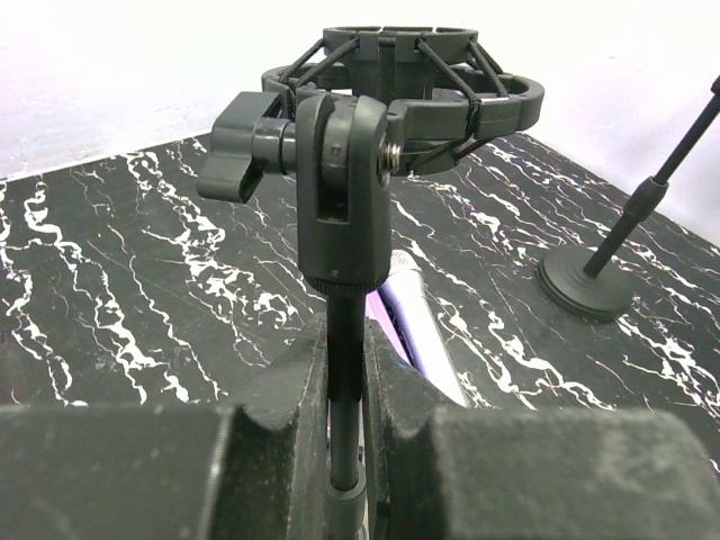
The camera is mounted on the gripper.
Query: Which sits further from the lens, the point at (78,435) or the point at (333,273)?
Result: The point at (333,273)
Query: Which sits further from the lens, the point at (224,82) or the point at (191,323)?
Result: The point at (224,82)
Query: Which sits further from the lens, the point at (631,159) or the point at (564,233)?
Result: The point at (631,159)
